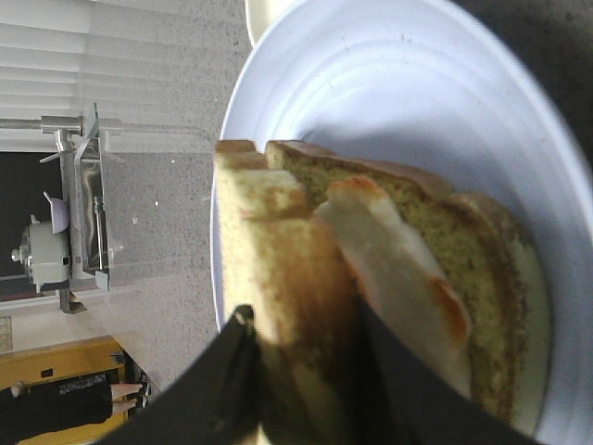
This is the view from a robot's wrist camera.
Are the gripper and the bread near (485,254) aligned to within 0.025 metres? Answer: No.
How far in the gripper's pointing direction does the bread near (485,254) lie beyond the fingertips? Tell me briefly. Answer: The approach depth from the fingertips to the bread near (485,254) is about 0.4 inches.
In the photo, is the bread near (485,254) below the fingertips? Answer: No.
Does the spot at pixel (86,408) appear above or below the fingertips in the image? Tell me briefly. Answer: In the image, the spot at pixel (86,408) is below the fingertips.
